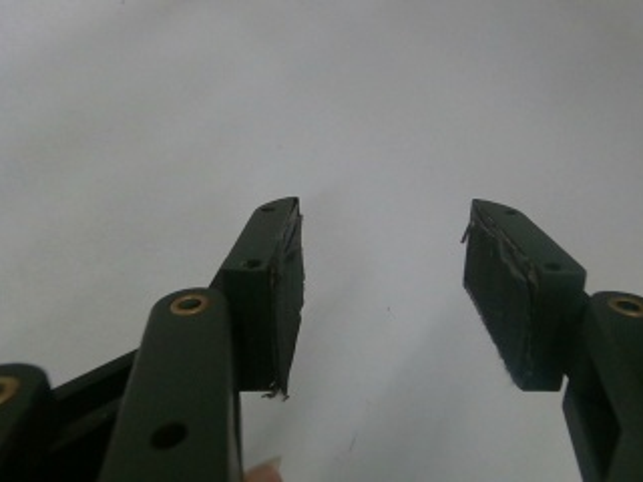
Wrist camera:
- I'd like the distance from the camera to the surface at (455,81). (Unit: m)
- 0.21 m.
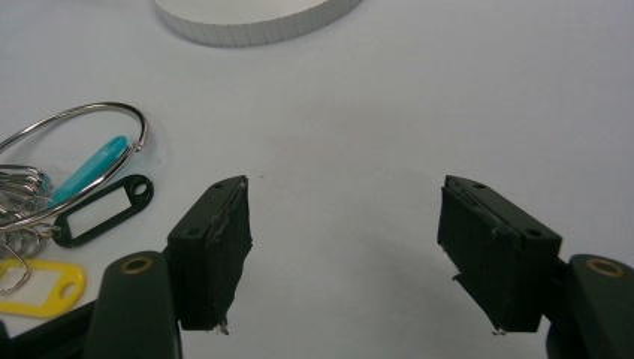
- I'd like the distance from the camera to the surface at (555,267). (Unit: m)
- 0.07 m.
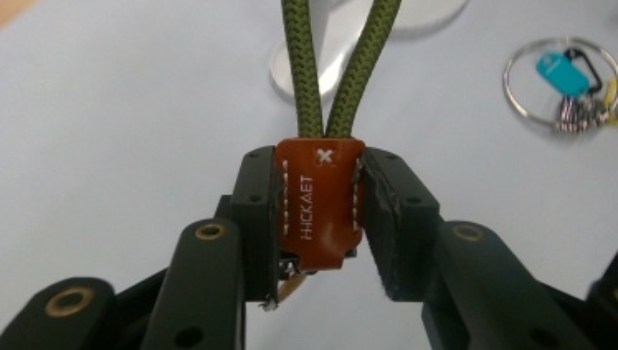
- I'd like the distance from the camera to the surface at (544,81). (Unit: m)
- 0.32 m.
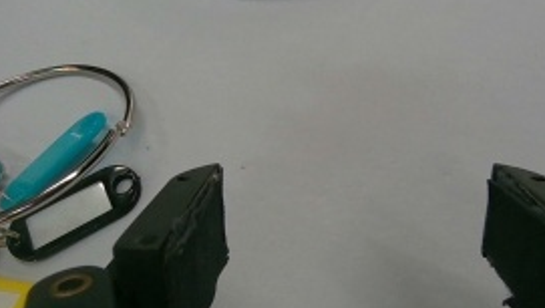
- I'd like the distance from the camera to the surface at (161,71). (Unit: m)
- 0.19 m.
